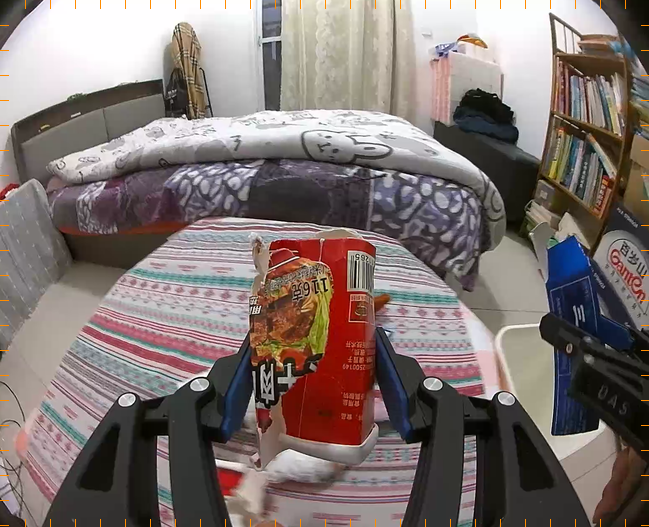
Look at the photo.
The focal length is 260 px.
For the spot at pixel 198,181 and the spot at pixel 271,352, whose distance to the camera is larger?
The spot at pixel 198,181 is further away.
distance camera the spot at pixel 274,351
About 9.0 centimeters.
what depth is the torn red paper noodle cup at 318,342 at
The camera is 9.0 centimeters from the torn red paper noodle cup at 318,342.
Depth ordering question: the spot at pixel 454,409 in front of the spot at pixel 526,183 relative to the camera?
Yes
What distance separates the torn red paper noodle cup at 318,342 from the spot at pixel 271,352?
It's about 1.8 centimeters.
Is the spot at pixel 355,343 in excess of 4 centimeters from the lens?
Yes
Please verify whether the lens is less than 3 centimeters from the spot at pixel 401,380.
No
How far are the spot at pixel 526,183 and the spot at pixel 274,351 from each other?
That's roughly 133.2 centimeters.
